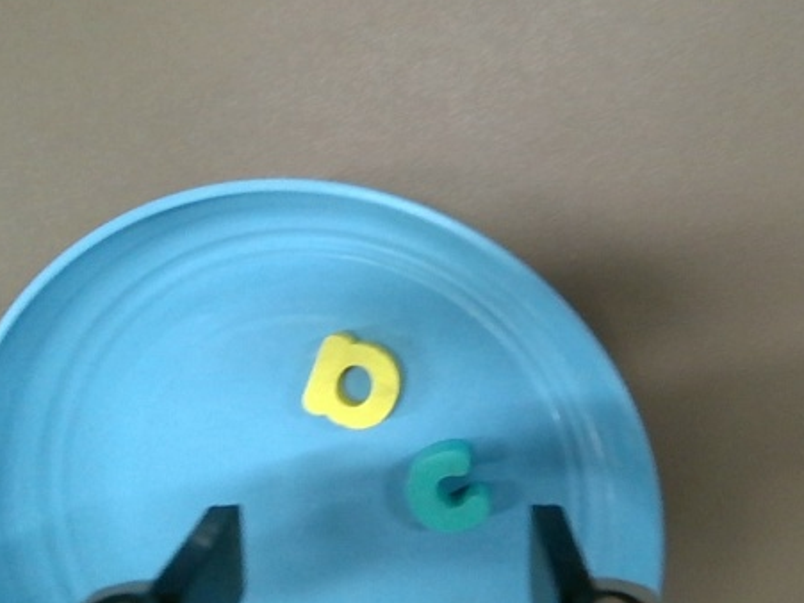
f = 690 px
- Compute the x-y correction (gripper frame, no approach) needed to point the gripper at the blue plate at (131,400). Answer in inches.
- 3.0in left, then 0.8in up
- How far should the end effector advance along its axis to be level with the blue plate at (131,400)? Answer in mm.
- 40mm
